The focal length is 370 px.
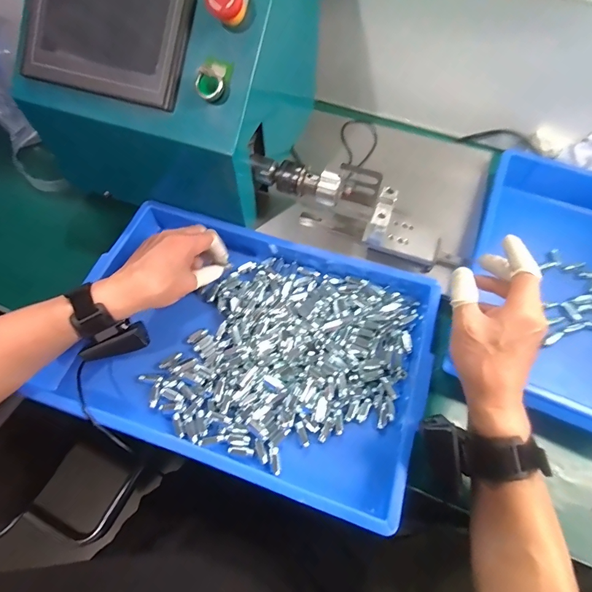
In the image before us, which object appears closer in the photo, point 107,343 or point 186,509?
point 107,343

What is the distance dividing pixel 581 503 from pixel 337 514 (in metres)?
0.260

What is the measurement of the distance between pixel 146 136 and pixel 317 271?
294mm

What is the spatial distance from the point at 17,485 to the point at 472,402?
2.574 ft

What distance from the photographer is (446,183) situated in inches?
22.75

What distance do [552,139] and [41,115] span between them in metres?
0.726

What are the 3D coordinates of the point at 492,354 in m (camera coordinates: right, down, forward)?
(0.172, 0.051, 0.325)

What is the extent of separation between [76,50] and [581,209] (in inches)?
29.22

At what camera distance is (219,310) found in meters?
0.486

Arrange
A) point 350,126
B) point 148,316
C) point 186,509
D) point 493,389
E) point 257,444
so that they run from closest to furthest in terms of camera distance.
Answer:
point 493,389 < point 257,444 < point 148,316 < point 186,509 < point 350,126

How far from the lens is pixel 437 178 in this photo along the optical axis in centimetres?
58.3

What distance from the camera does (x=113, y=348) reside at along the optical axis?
1.386 ft

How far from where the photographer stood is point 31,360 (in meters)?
0.377

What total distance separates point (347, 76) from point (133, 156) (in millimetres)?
374

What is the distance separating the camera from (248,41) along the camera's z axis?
0.392 metres

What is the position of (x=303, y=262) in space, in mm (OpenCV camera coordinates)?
(10, -47, 521)

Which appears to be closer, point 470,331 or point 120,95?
point 470,331

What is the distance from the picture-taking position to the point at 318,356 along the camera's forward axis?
45.2 centimetres

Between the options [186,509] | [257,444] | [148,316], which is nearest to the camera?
[257,444]

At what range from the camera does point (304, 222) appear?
517 mm

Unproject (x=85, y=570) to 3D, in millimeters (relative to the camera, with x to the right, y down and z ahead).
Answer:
(-188, 246, 333)

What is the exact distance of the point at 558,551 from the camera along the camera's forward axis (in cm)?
30.2

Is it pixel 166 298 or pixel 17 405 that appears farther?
pixel 17 405
